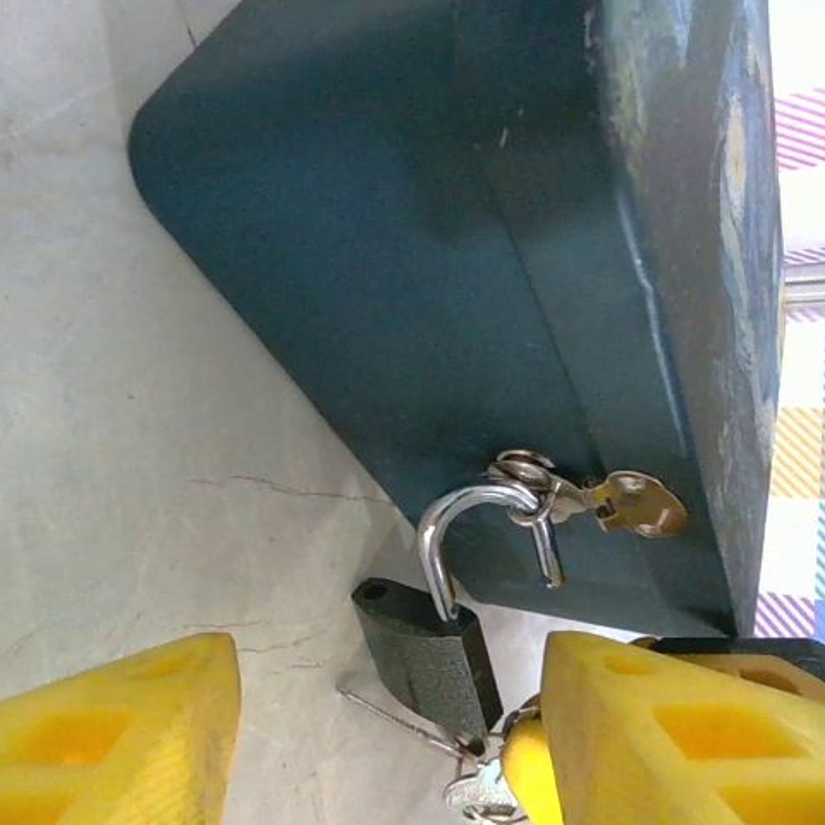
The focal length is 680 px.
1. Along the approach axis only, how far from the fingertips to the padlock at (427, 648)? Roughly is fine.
0.04 m
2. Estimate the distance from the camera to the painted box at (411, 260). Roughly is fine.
0.09 m
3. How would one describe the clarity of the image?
Somewhat grainy, but mostly clear
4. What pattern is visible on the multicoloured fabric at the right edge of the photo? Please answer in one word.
Plaid
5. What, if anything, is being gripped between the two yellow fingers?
Nothing is being gripped
